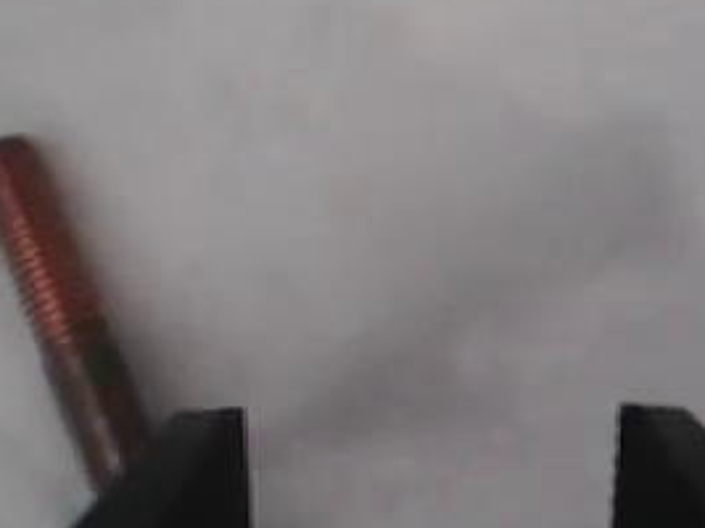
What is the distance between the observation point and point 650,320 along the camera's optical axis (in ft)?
0.697

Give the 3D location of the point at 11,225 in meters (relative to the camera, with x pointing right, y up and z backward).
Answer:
(-0.048, 0.006, -0.186)

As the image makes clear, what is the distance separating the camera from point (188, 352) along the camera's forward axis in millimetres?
199

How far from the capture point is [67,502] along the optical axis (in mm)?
193

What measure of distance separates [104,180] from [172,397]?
0.034 m

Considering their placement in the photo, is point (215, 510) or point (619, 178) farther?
point (619, 178)

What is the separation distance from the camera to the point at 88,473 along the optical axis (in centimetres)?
18.7

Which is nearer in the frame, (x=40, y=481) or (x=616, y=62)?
(x=40, y=481)

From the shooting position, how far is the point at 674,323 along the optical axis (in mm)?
213

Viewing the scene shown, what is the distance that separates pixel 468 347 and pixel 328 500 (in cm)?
3.2

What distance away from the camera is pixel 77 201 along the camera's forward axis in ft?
0.651

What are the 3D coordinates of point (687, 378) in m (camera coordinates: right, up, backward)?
(0.055, -0.019, -0.212)

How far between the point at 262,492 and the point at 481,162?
6.2cm

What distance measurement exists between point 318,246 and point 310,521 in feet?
0.135

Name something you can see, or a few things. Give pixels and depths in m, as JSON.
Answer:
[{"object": "copper-coloured threaded bolt", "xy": [56, 297], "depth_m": 0.186}]

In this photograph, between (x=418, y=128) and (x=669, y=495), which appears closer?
(x=669, y=495)

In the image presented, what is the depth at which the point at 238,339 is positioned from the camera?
0.657 ft

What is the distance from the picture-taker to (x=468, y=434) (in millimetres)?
205
